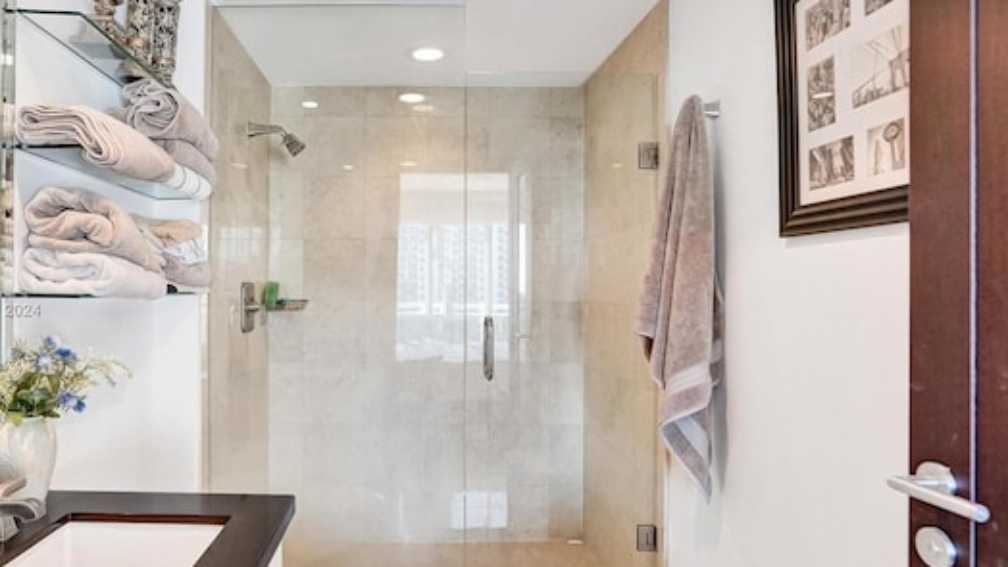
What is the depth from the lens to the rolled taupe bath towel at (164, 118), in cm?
159.9
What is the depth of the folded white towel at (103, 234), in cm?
136.9
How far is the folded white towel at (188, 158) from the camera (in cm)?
169.0
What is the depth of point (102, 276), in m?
1.34
